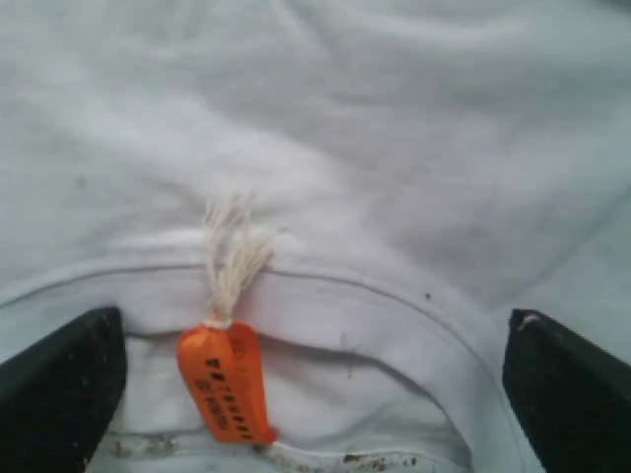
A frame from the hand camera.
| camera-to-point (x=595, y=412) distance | 8.6 cm |
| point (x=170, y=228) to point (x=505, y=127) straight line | 8.5 cm |
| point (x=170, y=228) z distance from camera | 11.7 cm |
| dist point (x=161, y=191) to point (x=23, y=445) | 5.6 cm |
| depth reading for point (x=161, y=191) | 11.4 cm |
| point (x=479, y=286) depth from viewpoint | 13.4 cm |
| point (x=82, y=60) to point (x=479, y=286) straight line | 11.2 cm |
